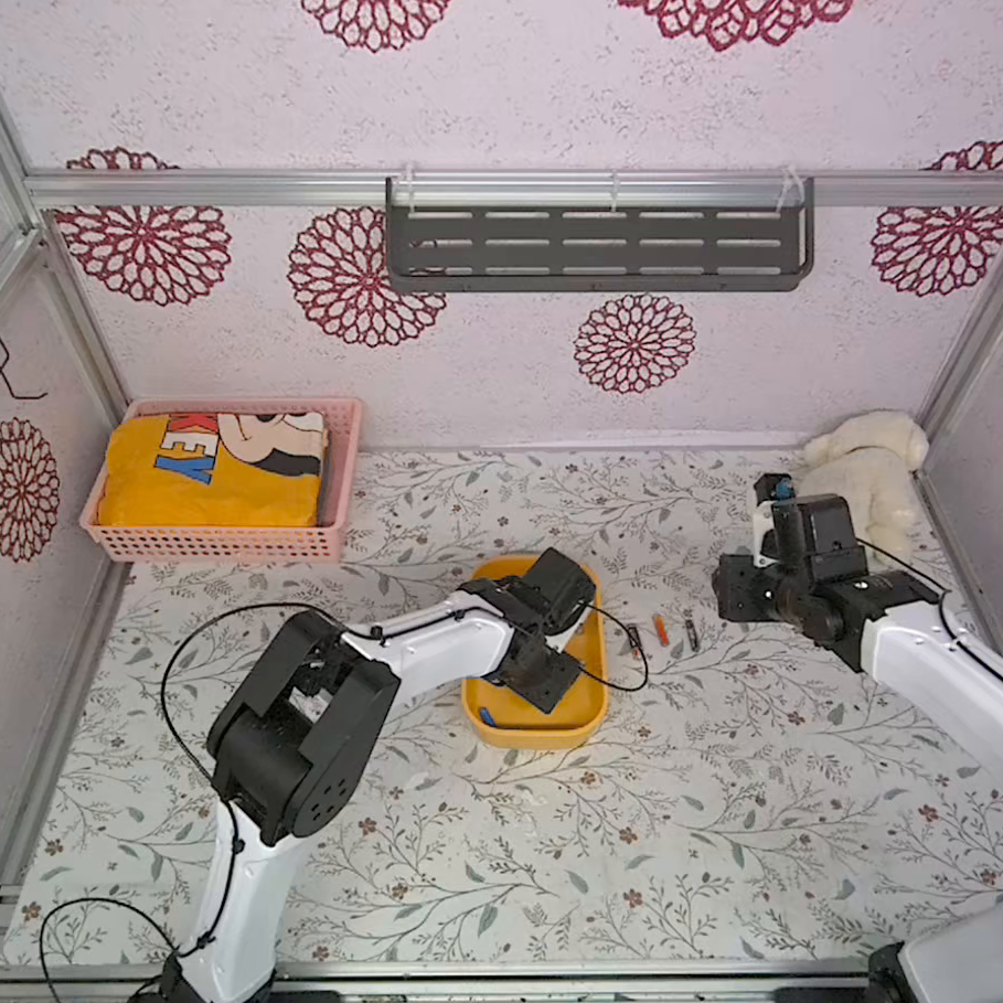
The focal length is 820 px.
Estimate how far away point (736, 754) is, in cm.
93.9
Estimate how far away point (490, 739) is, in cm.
94.1
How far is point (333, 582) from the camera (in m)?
1.095
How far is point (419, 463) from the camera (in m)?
1.235
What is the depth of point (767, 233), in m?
0.945
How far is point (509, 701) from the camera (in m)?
0.933
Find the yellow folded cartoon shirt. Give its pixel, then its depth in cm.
(265, 468), 112.4 cm
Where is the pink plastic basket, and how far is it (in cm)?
(179, 478), 109.7 cm
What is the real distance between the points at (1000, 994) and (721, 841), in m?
0.331
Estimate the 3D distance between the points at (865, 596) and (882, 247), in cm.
61.1
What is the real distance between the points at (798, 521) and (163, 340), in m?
0.867
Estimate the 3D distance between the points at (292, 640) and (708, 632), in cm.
63.1
